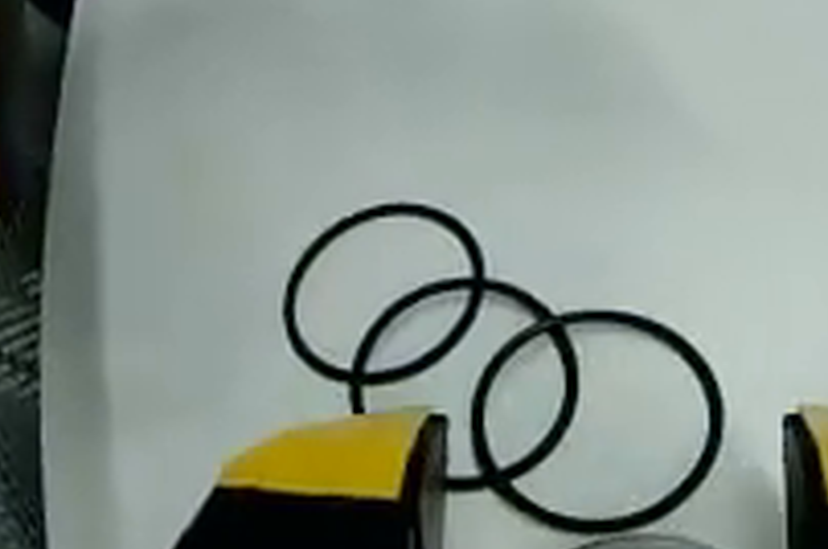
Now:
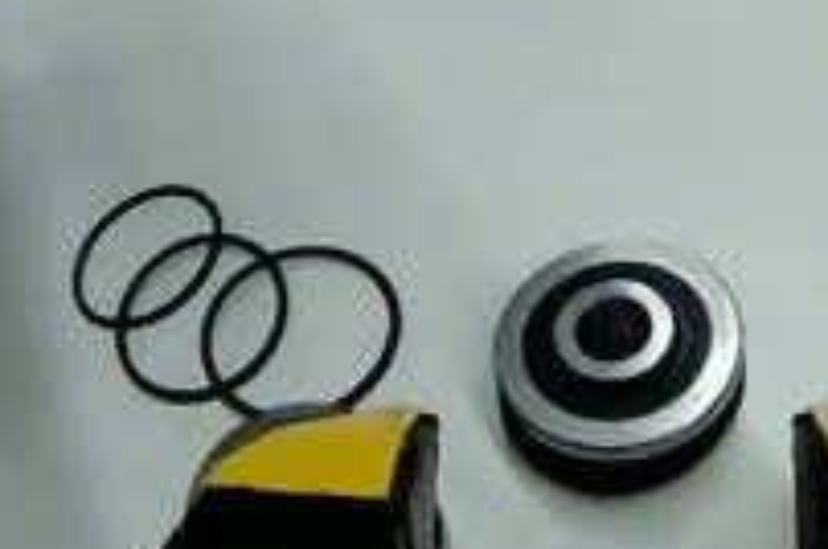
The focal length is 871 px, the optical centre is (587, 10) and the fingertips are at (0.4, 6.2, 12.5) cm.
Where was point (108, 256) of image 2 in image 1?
[334, 283]
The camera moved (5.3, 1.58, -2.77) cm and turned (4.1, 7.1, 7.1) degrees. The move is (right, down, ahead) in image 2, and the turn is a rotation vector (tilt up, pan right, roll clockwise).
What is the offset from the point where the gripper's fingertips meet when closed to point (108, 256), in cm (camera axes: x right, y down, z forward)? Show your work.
In image 1: (334, 283)
Lens distortion: too large to triangulate
Depth by eye ≈ 18.6 cm
Right of the camera ≈ -11.9 cm
Down from the camera ≈ 6.1 cm
From the fingertips = (right, down, depth) - fingertips = (-11.9, 6.1, 18.6) - (0.4, 6.2, 12.5) = (-12.3, -0.1, 6.1) cm
Is that point where the fingertips would close? no
